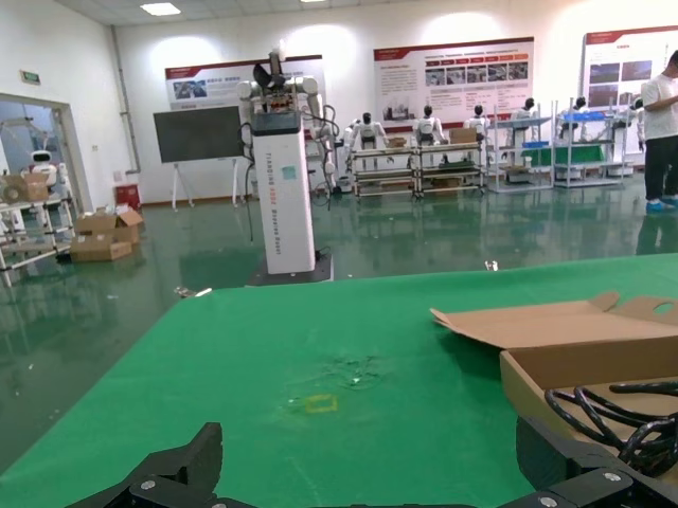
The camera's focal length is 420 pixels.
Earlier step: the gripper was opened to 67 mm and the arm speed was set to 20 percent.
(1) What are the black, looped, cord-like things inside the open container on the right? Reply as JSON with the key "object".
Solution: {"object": "cables"}
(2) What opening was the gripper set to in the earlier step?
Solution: 67 mm
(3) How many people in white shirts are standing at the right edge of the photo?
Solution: There is one person standing there.
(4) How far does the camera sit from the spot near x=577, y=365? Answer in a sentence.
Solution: The distance from the camera to the spot near x=577, y=365 comes out to 0.50 meters.
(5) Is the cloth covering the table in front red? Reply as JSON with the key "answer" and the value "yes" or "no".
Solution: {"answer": "no"}
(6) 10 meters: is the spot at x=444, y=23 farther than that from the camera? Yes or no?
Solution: No
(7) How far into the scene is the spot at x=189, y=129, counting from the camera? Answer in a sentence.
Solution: In this image, the depth of the spot at x=189, y=129 is roughly 6.52 meters.
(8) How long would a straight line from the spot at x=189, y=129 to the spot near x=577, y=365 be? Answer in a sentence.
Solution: Taking depth into account, the spot at x=189, y=129 and the spot near x=577, y=365 are 6.88 meters apart.
